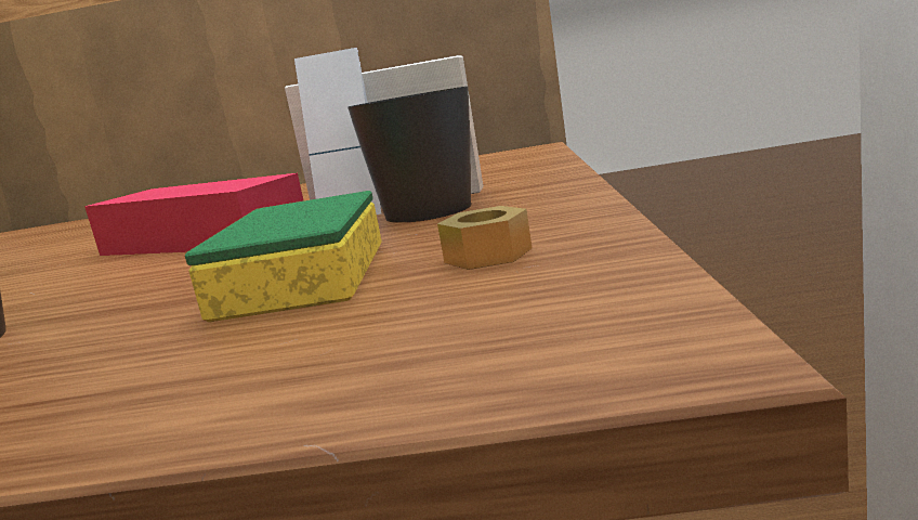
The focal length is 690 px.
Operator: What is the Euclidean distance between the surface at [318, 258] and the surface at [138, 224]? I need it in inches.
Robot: 10.7
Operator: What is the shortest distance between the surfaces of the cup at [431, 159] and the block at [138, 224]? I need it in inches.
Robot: 2.3
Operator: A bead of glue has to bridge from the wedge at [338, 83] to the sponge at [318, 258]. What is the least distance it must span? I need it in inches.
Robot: 4.1
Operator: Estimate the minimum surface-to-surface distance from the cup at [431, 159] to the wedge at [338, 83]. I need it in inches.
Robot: 0.4
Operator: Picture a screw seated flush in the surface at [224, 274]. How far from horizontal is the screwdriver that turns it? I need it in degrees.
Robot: 0
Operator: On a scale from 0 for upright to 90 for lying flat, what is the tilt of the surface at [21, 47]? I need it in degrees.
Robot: 0
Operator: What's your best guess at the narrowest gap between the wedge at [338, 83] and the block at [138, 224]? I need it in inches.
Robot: 0.3
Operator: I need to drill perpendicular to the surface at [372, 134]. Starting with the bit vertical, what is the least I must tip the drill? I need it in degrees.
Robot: 83
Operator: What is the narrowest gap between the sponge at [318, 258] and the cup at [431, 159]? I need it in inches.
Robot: 2.0
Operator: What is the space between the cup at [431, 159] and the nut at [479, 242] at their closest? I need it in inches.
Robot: 3.8
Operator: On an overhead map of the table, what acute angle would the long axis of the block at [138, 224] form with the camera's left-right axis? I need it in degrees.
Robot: 27
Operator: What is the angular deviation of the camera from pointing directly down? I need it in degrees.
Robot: 75
